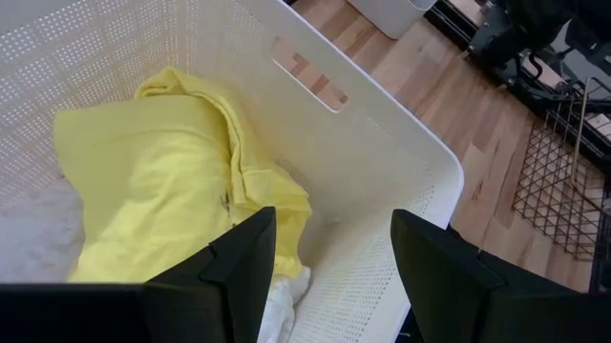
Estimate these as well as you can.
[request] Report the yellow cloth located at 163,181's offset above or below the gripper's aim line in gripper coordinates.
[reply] Down by 2.8 centimetres.
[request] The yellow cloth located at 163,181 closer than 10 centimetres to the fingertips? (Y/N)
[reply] N.
